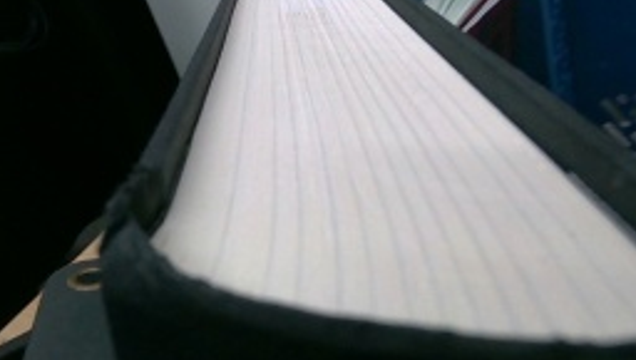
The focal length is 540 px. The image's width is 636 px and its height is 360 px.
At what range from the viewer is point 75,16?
1.543 meters

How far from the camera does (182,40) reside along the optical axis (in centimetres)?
184.1

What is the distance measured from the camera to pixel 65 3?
1.529 meters

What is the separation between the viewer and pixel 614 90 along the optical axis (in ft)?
1.281

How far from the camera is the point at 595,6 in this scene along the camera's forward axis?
36.3 centimetres

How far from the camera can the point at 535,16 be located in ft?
1.244

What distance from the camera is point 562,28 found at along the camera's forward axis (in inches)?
14.01

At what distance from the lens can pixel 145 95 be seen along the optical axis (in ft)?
5.580

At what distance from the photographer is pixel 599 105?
400mm
